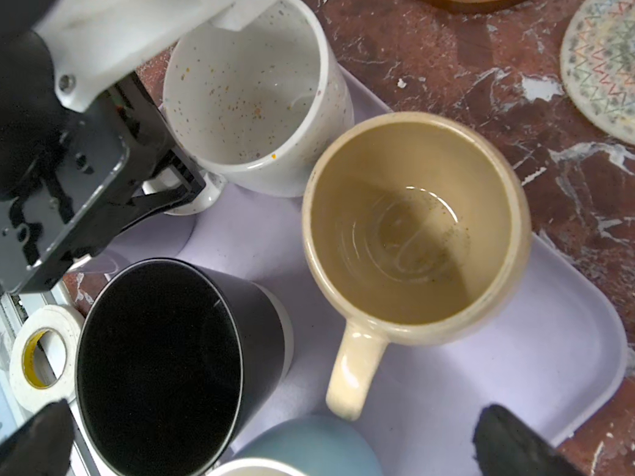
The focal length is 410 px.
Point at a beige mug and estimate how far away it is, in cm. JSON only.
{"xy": [415, 202], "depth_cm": 23.8}
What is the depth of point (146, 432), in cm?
20.3
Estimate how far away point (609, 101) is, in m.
0.223
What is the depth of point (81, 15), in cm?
13.3
